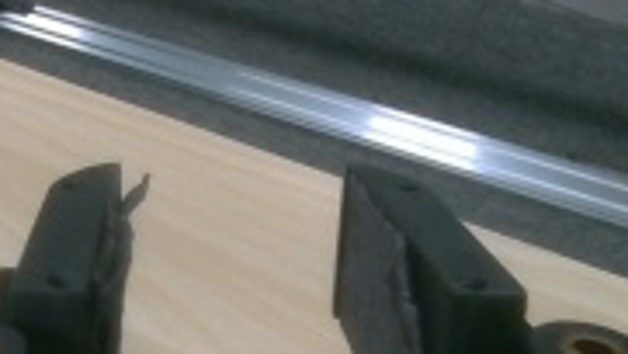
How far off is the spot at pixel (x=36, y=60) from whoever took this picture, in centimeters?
128.8 centimeters.
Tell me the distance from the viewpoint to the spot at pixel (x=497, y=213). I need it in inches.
46.1 inches.
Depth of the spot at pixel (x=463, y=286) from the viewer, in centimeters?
7.7 centimeters.
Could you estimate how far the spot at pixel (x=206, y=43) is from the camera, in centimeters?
135.8 centimeters.
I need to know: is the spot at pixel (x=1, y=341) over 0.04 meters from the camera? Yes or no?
Yes.
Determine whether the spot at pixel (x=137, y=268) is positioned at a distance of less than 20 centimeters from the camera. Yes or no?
No.
